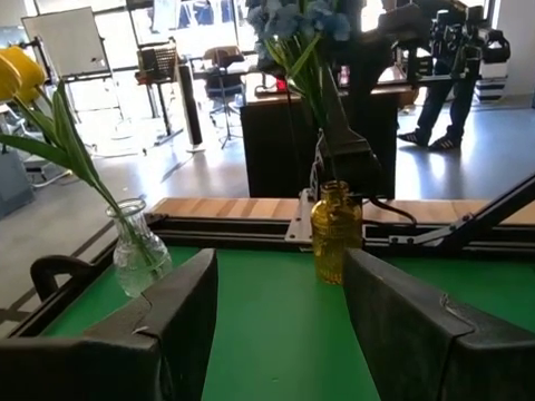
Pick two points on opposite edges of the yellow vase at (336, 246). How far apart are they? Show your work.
Real size: about 13.0 cm
Edge pixels: (336, 182), (336, 283)
Size in the image = 283 - 182 = 101 px
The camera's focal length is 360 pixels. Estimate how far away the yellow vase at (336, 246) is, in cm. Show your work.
Depth = focal length * real size / size in the image = 360 * 13.0 / 101 = 46.3 cm
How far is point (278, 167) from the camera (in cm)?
175.2
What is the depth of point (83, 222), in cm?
275.6
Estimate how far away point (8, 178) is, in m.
3.072
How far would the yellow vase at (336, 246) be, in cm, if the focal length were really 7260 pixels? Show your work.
Depth = focal length * real size / size in the image = 7260 * 13.0 / 101 = 934.5 cm
